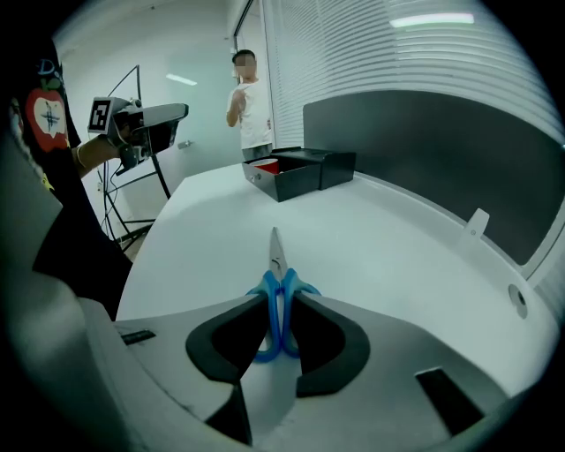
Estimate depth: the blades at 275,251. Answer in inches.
6.3 in
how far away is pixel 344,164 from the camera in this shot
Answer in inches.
12.1 in
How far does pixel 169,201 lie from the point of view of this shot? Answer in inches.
13.8 in
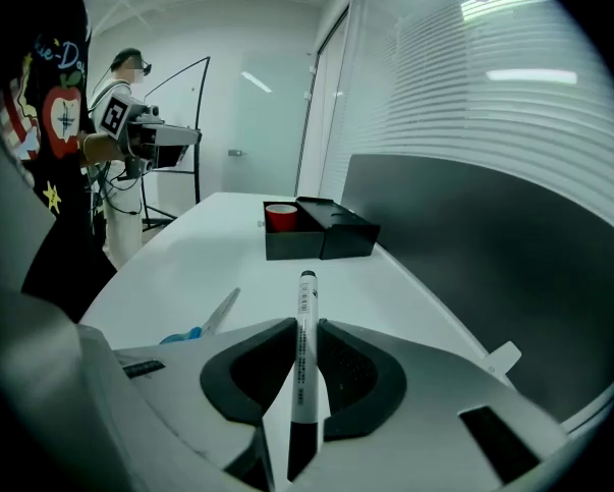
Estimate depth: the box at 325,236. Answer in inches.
11.6 in
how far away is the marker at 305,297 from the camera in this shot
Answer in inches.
4.7 in
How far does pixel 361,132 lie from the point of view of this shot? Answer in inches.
19.7 in
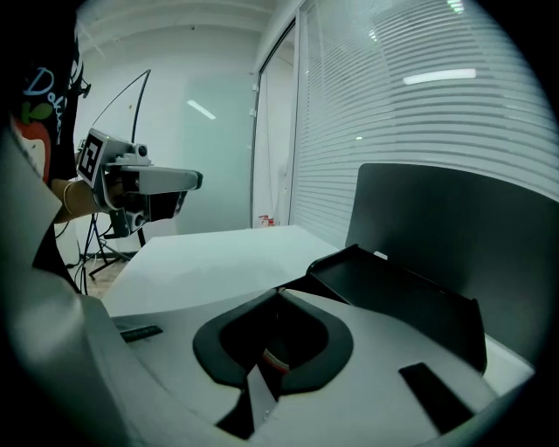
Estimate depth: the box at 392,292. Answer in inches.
4.9 in
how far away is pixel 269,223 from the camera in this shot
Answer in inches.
62.2 in
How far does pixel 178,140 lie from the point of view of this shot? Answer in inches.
42.8 in
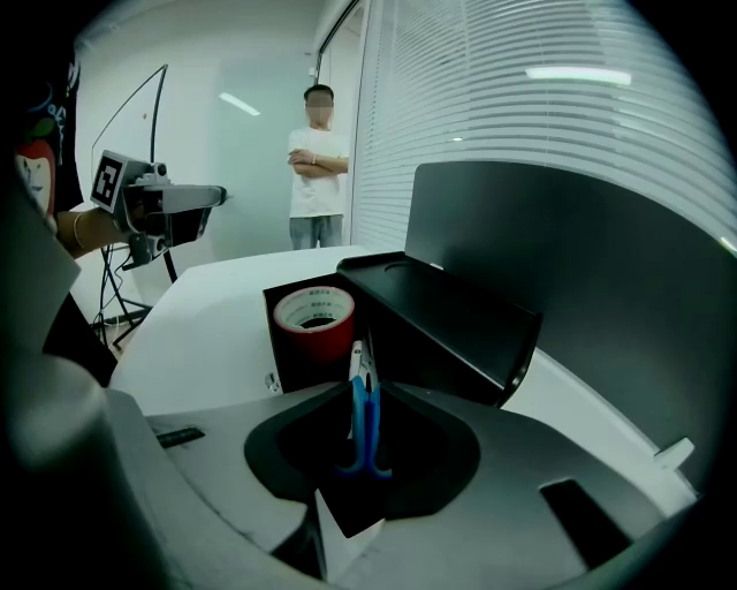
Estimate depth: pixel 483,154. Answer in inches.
9.0 in
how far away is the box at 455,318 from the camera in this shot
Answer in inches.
6.1 in
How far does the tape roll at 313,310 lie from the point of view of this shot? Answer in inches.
8.9 in
